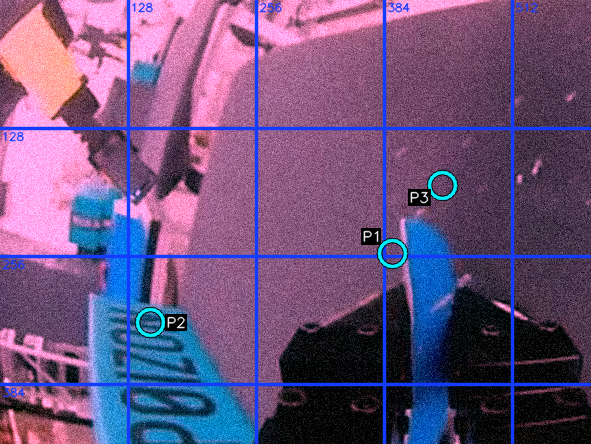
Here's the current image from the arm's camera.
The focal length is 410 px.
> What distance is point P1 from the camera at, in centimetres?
24.1 centimetres
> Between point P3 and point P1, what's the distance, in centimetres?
5.3 centimetres
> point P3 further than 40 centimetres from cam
no
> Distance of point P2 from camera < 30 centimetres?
no
